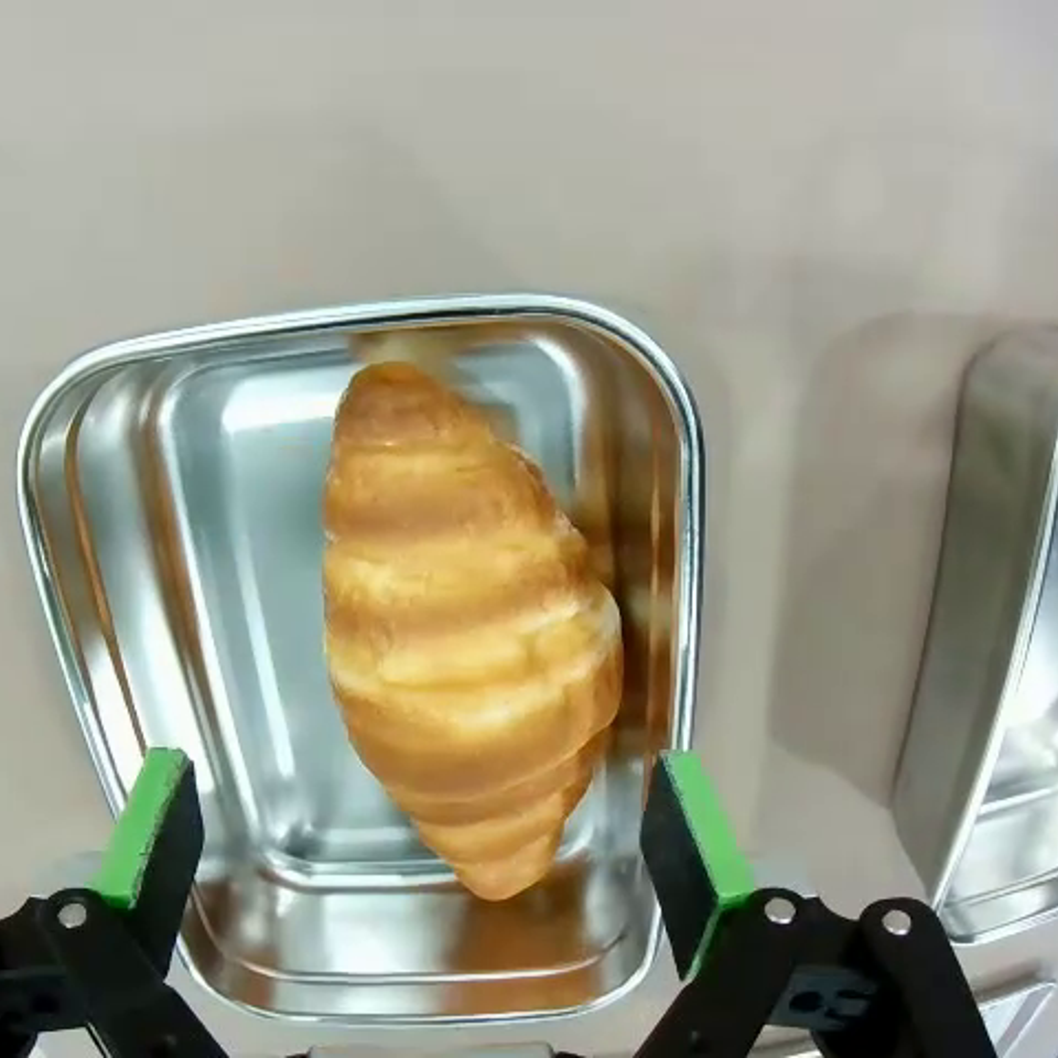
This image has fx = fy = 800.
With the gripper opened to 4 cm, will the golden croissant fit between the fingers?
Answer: no
